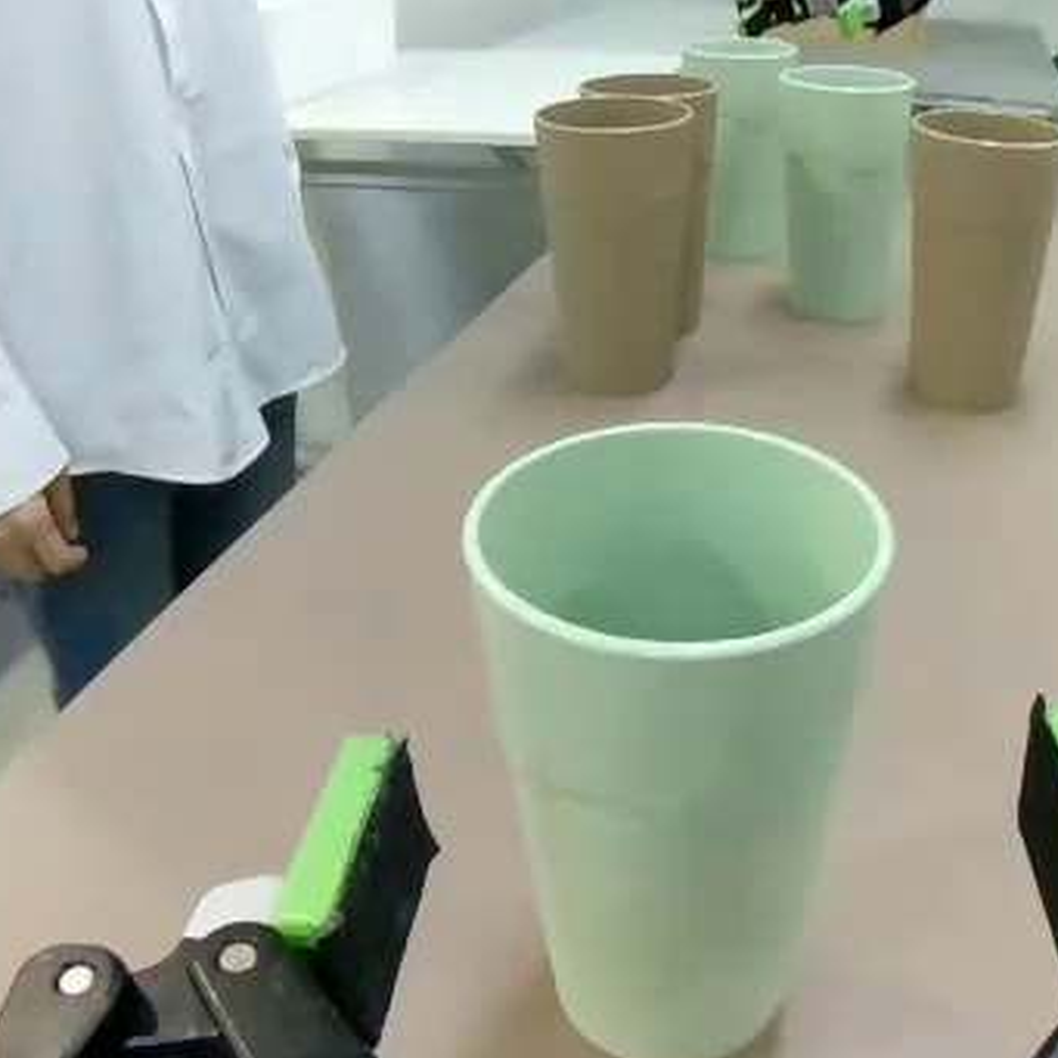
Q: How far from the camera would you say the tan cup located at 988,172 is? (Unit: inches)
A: 21.4
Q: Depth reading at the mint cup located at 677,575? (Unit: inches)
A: 10.9
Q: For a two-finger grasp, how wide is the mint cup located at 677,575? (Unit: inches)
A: 2.8
